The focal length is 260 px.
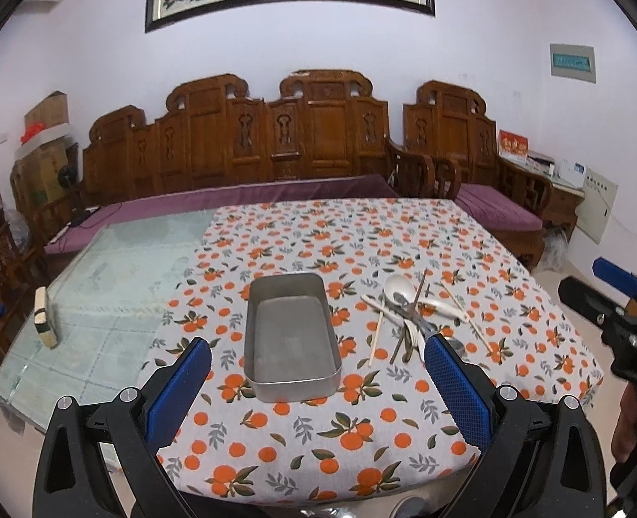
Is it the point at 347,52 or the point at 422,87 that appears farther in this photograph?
the point at 422,87

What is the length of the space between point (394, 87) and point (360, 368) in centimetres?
156.3

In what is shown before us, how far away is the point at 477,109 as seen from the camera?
51.69 inches

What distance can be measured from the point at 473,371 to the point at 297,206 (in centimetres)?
79.8

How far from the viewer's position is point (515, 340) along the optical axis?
36.3cm

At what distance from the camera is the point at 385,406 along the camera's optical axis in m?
0.300

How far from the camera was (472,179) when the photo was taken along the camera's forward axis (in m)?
1.470

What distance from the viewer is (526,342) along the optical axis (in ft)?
1.163

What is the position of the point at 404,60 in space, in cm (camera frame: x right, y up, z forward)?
(51.9, 120.0, 119.8)

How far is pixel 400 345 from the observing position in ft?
1.259

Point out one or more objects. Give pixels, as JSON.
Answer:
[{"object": "glass table", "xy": [103, 281]}, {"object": "small block", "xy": [46, 317]}, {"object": "empty grey metal tray", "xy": [291, 381]}]

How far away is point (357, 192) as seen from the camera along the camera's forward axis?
4.152 ft

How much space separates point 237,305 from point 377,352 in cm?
26.1

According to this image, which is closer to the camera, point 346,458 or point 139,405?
point 139,405

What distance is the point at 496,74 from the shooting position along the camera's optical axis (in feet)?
3.873

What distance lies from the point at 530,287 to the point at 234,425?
0.664 meters

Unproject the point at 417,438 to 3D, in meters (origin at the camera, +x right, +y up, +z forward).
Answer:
(0.124, -0.222, 0.256)

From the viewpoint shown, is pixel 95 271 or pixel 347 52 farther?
pixel 347 52
